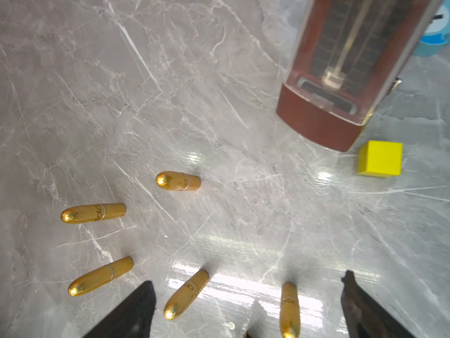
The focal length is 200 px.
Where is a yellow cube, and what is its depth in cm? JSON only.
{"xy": [380, 158], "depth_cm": 19.3}
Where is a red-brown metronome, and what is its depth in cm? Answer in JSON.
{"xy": [325, 125], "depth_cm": 19.0}
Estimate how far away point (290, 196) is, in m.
0.236
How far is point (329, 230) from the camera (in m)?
0.226
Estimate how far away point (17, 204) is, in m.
0.316
